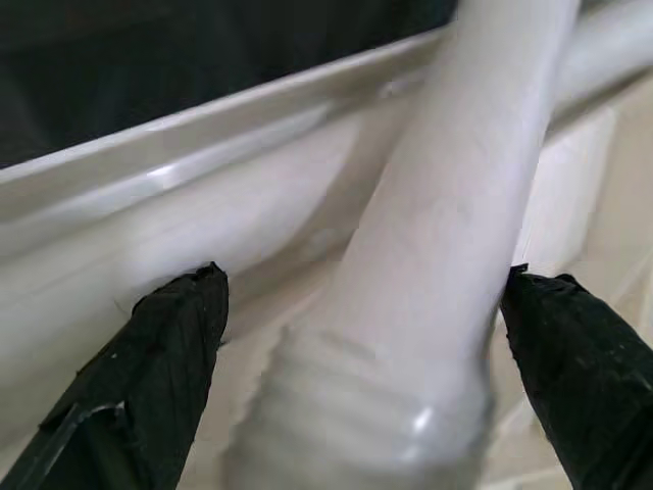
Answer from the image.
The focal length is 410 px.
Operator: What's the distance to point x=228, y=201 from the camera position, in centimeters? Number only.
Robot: 10.9
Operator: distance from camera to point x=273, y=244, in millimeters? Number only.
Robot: 98
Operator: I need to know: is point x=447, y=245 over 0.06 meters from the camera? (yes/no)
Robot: Yes.
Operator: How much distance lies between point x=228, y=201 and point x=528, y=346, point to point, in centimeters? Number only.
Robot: 7.8
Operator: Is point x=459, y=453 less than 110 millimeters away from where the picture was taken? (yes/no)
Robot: Yes.
